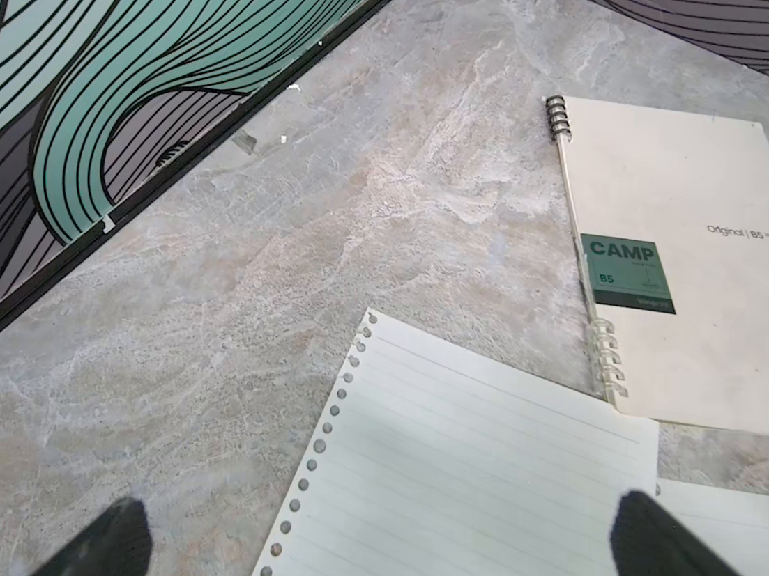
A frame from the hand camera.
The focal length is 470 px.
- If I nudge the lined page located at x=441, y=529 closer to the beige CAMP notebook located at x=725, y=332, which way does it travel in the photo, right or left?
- right
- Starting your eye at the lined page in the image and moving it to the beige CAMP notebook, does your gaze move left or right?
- right
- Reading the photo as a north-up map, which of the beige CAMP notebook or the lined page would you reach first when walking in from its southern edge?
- the lined page
